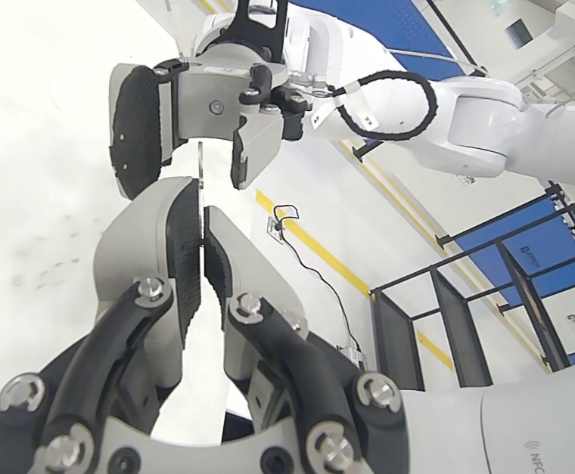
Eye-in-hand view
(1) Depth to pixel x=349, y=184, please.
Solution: approx. 3462 mm
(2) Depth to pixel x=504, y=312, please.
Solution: approx. 6195 mm
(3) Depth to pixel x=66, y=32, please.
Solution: approx. 386 mm
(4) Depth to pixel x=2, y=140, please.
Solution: approx. 266 mm
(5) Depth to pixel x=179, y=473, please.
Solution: approx. 57 mm
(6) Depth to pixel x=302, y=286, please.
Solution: approx. 2110 mm
